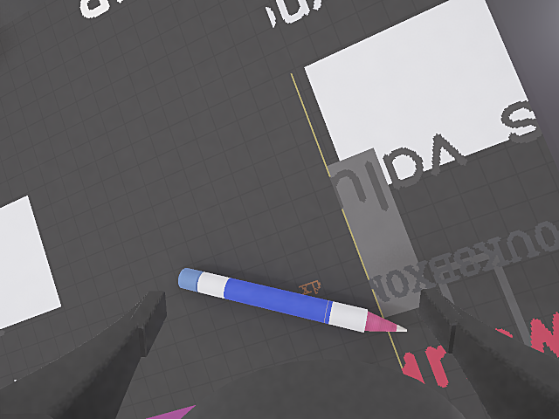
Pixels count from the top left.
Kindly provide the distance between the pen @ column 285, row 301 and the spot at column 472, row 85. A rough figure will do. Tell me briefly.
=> Just about 133 millimeters.
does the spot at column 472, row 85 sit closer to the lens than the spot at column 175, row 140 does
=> Yep.
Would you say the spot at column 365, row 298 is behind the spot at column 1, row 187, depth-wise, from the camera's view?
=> Nope.
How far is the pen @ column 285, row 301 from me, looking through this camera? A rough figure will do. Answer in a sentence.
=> It's roughly 183 millimeters from the lens.
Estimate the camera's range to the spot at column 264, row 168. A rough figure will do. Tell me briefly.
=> 197 millimeters from the camera.
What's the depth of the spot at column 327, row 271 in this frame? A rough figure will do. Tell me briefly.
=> About 189 millimeters.
